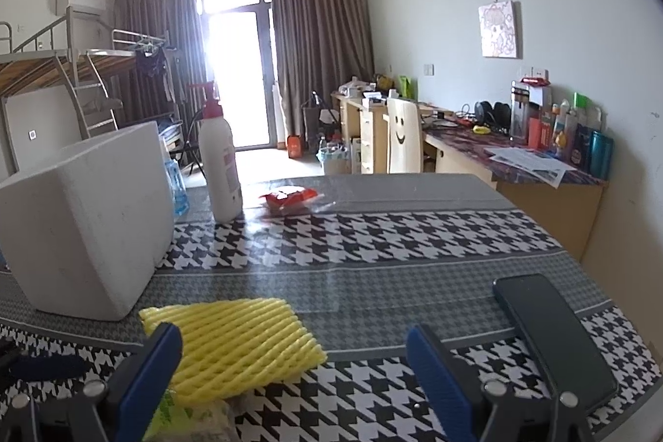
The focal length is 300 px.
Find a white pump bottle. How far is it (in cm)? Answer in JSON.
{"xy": [221, 165], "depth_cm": 37.9}
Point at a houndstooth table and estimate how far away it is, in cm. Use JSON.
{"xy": [391, 253], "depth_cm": 32.0}
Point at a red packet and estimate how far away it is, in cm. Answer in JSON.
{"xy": [291, 198], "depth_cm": 41.0}
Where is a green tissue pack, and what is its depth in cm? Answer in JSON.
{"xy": [185, 432], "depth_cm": 13.1}
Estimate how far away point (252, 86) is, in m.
3.477
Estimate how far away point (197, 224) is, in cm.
42.3
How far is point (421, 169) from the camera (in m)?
0.999
